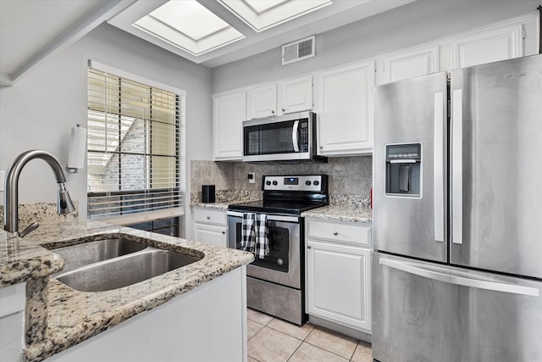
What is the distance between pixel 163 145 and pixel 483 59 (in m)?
2.72

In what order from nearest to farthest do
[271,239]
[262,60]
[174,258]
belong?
[174,258]
[271,239]
[262,60]

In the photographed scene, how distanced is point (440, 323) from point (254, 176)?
225cm

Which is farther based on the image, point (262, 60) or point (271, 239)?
point (262, 60)

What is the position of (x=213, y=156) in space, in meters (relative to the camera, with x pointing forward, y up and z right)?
(3.17, 0.29, -0.68)

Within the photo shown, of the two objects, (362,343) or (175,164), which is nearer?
(362,343)

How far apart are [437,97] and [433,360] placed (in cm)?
147

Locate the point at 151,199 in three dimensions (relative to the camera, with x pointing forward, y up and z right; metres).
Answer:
(2.63, -0.18, -1.18)

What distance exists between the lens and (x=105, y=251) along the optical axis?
1364 mm

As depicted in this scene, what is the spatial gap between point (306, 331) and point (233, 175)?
6.50 feet

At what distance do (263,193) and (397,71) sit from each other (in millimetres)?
1758

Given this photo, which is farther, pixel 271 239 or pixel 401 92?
pixel 271 239

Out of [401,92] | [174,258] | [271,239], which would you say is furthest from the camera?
[271,239]

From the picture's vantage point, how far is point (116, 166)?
2340 mm

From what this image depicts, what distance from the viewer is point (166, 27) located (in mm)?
2152

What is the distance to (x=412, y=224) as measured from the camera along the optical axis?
5.11 feet

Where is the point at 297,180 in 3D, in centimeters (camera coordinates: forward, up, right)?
(280, 1, 28)

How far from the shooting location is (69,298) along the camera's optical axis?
0.63 meters

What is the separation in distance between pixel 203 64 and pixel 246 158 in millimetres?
1254

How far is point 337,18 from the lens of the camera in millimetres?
2234

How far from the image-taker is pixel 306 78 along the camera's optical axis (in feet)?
8.20

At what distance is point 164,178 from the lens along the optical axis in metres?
2.75

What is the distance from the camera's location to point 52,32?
99 centimetres
